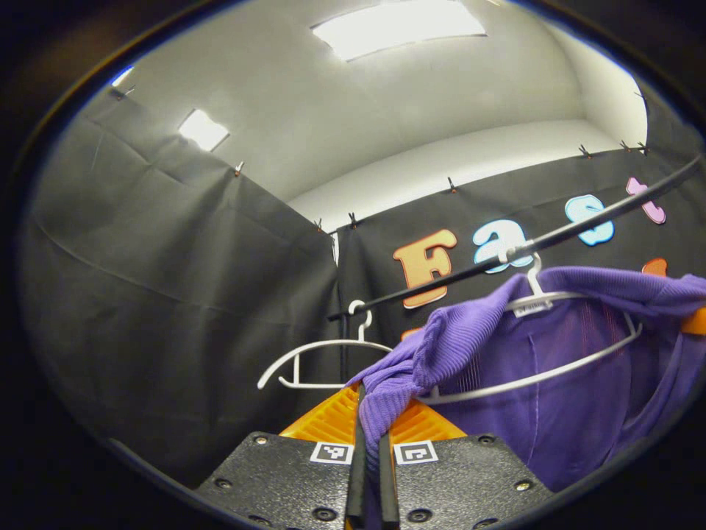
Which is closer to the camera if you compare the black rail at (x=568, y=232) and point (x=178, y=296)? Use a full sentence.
In this photo, of the black rail at (x=568, y=232) and point (x=178, y=296), the one closer to the camera is the black rail at (x=568, y=232).
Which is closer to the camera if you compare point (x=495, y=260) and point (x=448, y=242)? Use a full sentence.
In this photo, of point (x=495, y=260) and point (x=448, y=242), the one closer to the camera is point (x=495, y=260).
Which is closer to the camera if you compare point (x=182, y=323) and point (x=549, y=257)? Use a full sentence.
In this photo, of point (x=182, y=323) and point (x=549, y=257), the one closer to the camera is point (x=182, y=323).
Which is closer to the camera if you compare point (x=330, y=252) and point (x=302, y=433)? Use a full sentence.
In this photo, of point (x=330, y=252) and point (x=302, y=433), the one closer to the camera is point (x=302, y=433).
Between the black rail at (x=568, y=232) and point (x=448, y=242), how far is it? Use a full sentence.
A straight line from point (x=448, y=242) to the black rail at (x=568, y=232) would be 0.681 metres long.
